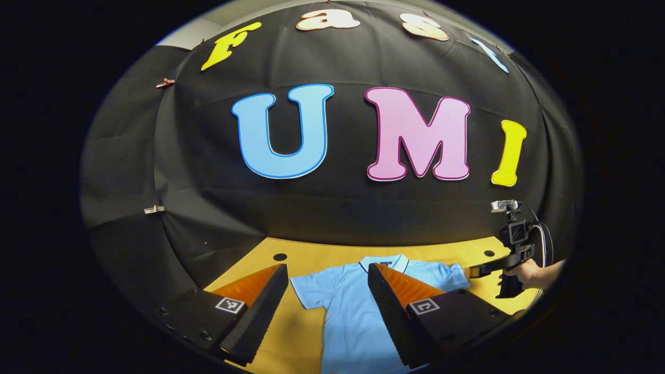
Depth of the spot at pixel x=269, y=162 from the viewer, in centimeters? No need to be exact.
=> Somewhere near 48 cm.
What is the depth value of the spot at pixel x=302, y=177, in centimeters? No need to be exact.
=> Close to 50 cm.
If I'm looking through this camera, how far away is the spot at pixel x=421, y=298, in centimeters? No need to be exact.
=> It's roughly 7 cm from the lens.
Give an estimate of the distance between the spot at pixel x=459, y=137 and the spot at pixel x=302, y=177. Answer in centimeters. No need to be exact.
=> About 50 cm apart.
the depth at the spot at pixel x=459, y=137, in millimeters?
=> It's about 385 mm away.
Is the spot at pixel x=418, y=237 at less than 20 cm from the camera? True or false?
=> False.
